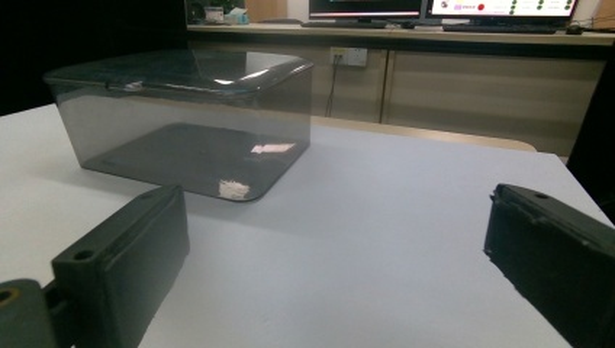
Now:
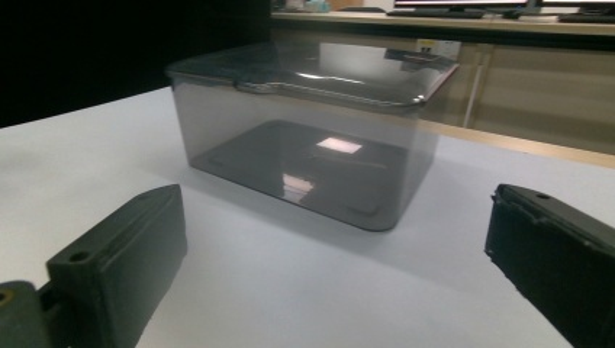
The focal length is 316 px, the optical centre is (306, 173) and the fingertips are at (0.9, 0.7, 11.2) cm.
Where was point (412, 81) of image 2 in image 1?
[260, 76]
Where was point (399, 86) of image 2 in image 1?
[245, 79]
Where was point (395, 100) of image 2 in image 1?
[236, 90]
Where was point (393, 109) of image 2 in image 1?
[235, 98]
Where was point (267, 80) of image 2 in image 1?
[134, 80]
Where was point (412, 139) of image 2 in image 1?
[260, 125]
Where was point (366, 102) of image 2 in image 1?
[213, 92]
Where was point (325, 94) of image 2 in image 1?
[181, 89]
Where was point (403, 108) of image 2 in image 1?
[243, 95]
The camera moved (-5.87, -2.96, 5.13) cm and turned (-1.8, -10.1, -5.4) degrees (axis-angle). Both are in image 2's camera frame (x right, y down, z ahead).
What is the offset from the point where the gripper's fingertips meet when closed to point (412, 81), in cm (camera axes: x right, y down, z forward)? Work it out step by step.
Same point in image 1: (260, 76)
Lens distortion: small
Without the rotation = (260, 76) rotated by (1.8, 10.1, 5.4) degrees = (326, 64)
Disparity in x = 326 - 412 = -86 px
Pixels from centre = 326 - 306 = 20 px
Depth = (focal length × move right - pixels from centre × move ahead) / disparity = (316 × (-5.87) - 20 × 5.13) / (-86) = (-1854.92 - 102.6) / (-86) = -1957.52 / (-86) = 22.8 cm
Right of the camera = (x - centre x) × depth / focal length = (412 - 306) × 22.8 / 316 = 7.6 cm
Down from the camera = (y - centre y) × depth / focal length = (81 - 173) × 22.8 / 316 = -6.6 cm
From the fingertips = (right, down, depth) - fingertips = (7.6, -6.6, 22.8) - (0.9, 0.7, 11.2) = (6.7, -7.3, 11.6) cm
Between the fingers? no
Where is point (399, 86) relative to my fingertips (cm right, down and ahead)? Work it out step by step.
Same point in image 1: (245, 79)
Lens distortion: small
Without the rotation = (245, 79) rotated by (1.8, 10.1, 5.4) degrees = (311, 67)
Disparity in x = 311 - 399 = -88 px
Pixels from centre = 311 - 306 = 5 px
Depth = (focal length × move right - pixels from centre × move ahead) / disparity = (316 × (-5.87) - 5 × 5.13) / (-88) = (-1854.92 - 25.65) / (-88) = -1880.57 / (-88) = 21.4 cm
Right of the camera = (x - centre x) × depth / focal length = (399 - 306) × 21.4 / 316 = 6.3 cm
Down from the camera = (y - centre y) × depth / focal length = (86 - 173) × 21.4 / 316 = -5.9 cm
From the fingertips = (right, down, depth) - fingertips = (6.3, -5.9, 21.4) - (0.9, 0.7, 11.2) = (5.4, -6.6, 10.2) cm
Between the fingers? no
